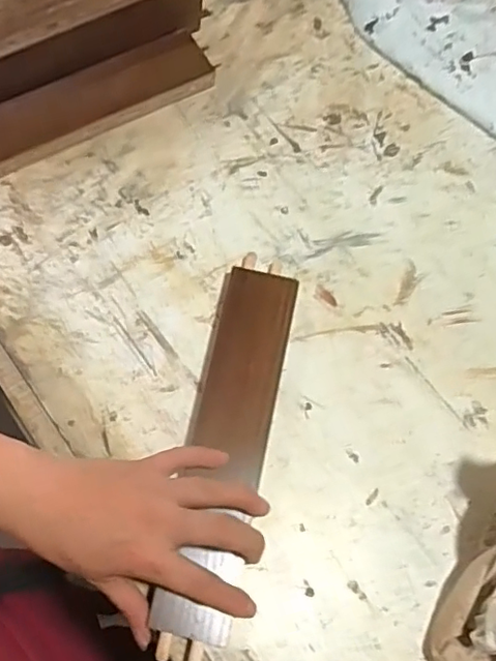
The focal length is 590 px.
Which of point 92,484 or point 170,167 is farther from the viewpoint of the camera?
point 170,167

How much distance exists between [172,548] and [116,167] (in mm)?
309

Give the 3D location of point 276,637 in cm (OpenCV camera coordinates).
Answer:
(1.8, 19.6, 35.9)

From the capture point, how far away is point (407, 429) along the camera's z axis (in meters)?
0.43

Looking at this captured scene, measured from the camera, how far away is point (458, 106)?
1.831 ft

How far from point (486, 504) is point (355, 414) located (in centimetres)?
10.4

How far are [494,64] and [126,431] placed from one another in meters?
0.44

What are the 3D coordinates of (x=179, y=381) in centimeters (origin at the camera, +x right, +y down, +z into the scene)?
(-5.0, 3.8, 42.2)

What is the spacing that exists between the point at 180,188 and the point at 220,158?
42mm

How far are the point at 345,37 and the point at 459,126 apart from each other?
12.8 cm

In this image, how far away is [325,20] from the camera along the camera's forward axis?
0.59m

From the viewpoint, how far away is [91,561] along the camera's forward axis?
1.046 ft

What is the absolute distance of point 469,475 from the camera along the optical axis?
1.402 feet

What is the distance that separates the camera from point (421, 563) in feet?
1.29

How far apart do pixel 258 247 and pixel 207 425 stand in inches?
6.03

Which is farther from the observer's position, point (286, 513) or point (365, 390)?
point (365, 390)

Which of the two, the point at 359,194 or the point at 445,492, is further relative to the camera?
the point at 359,194

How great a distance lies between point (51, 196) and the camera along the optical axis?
472 millimetres

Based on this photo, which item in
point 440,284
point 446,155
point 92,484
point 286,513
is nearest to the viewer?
point 92,484

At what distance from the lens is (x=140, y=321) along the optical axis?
0.44m

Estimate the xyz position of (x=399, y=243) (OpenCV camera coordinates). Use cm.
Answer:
(11.1, -6.2, 49.7)

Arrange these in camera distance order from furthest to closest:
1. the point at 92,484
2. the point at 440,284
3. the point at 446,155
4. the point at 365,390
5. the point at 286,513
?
the point at 446,155 → the point at 440,284 → the point at 365,390 → the point at 286,513 → the point at 92,484

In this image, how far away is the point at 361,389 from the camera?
1.449 feet
